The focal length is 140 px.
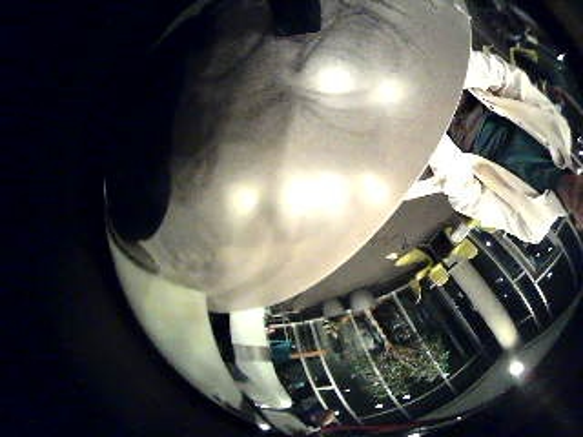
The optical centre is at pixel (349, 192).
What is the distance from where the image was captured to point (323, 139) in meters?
0.064

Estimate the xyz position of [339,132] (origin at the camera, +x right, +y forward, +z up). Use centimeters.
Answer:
(-0.5, 6.5, 3.0)

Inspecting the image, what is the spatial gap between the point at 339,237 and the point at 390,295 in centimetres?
413.2

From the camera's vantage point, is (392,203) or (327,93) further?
(392,203)

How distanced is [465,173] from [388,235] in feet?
4.616

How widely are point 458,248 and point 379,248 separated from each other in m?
1.934

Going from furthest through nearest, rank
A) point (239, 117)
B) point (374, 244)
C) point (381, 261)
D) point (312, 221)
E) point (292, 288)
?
1. point (381, 261)
2. point (374, 244)
3. point (292, 288)
4. point (312, 221)
5. point (239, 117)

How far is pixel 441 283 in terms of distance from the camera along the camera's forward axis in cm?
228.8

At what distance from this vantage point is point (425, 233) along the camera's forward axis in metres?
1.960

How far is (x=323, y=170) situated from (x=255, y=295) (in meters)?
0.182

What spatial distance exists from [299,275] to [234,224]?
0.285ft

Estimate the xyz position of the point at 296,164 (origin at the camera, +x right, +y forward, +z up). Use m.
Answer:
(-0.027, 0.066, 0.014)

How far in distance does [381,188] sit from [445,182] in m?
0.317

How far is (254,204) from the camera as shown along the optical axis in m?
0.068

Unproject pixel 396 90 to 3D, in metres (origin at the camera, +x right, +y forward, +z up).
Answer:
(0.026, 0.062, 0.056)

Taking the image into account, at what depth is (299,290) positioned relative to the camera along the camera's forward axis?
5.57 inches

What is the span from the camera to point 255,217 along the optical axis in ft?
0.237

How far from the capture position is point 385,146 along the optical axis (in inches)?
3.11

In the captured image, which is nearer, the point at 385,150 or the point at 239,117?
the point at 239,117

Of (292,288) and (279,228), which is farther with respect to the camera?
(292,288)

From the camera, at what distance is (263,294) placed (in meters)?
0.123

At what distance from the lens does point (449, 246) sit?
225.3 centimetres

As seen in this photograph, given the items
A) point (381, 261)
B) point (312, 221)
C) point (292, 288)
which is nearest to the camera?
point (312, 221)
